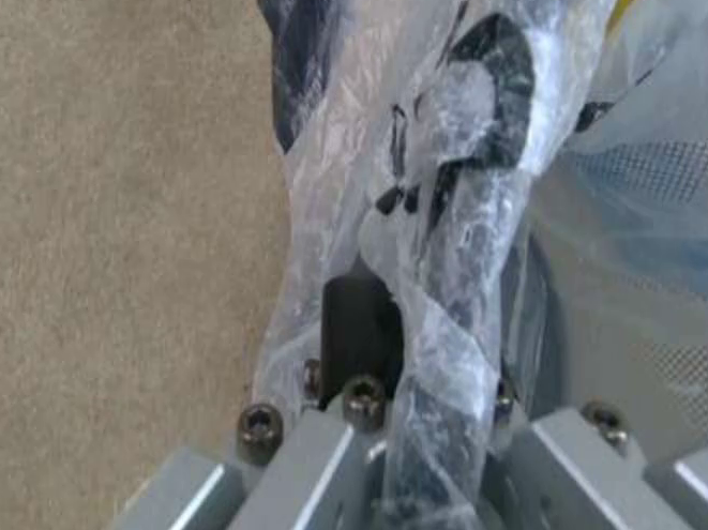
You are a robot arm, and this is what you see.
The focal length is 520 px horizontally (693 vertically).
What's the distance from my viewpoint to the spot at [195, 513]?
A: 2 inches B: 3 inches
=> B
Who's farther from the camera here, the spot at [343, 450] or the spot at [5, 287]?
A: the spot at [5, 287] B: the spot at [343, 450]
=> A
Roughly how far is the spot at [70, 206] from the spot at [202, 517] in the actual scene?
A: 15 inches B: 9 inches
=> A
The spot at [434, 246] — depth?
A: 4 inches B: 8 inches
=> A
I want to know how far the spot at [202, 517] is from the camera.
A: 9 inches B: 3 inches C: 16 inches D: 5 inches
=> B
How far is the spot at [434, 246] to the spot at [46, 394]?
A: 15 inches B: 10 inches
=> A
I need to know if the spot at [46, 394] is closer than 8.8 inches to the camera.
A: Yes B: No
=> B
